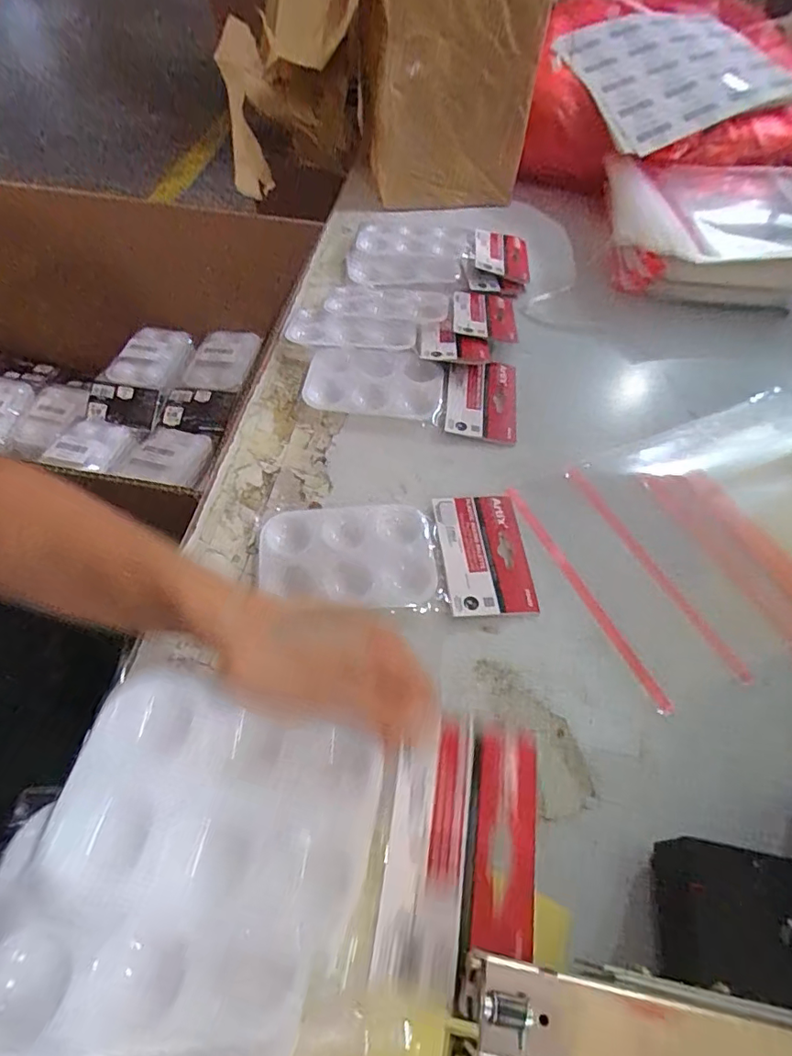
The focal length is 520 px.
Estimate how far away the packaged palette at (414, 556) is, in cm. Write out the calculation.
Edge pixels: (257, 570), (526, 554)
Actual size ≈ 19.7 cm
Size in pixels = √((526 − 257)² + (570 − 554)²) = 269 px
Depth = focal length × actual size / size in pixels = 520 × 19.7 / 269 = 38.1 cm
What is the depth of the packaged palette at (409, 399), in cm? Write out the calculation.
Edge pixels: (307, 371), (516, 407)
Actual size ≈ 19.4 cm
Size in pixels = √((516 − 307)² + (407 − 371)²) = 212 px
Depth = focal length × actual size / size in pixels = 520 × 19.4 / 212 = 47.6 cm
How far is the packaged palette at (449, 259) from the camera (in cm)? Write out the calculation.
Edge pixels: (348, 252), (529, 264)
Actual size ≈ 20.3 cm
Size in pixels = √((529 − 348)² + (264 − 252)²) = 181 px
Depth = focal length × actual size / size in pixels = 520 × 20.3 / 181 = 58.3 cm
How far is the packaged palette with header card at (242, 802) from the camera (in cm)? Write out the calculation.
Edge pixels: (60, 795), (534, 884)
Actual size ≈ 19.9 cm
Size in pixels = √((534 − 60)² + (884 − 795)²) = 482 px
Depth = focal length × actual size / size in pixels = 520 × 19.9 / 482 = 21.5 cm
